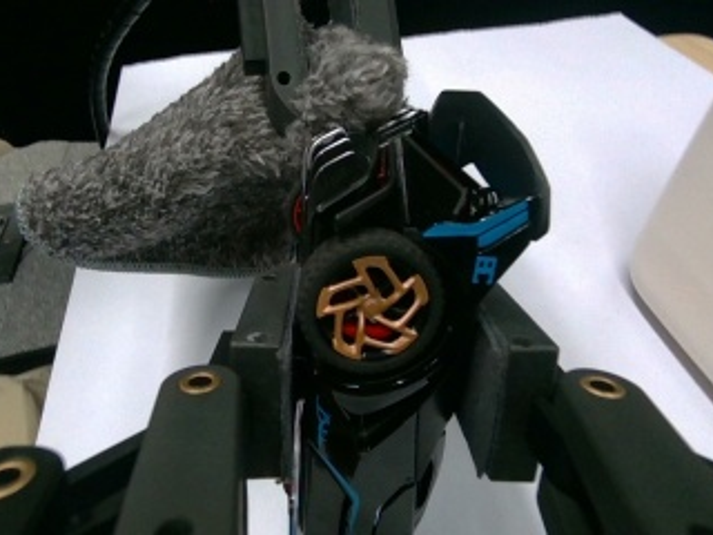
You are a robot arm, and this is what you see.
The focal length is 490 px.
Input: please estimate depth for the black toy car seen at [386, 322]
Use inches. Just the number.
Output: 3.1
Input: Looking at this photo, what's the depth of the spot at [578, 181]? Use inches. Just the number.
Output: 12.9
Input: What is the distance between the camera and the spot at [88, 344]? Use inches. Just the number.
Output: 9.1
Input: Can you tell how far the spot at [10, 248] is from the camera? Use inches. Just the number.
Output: 45.7
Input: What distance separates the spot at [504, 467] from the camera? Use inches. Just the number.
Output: 3.1
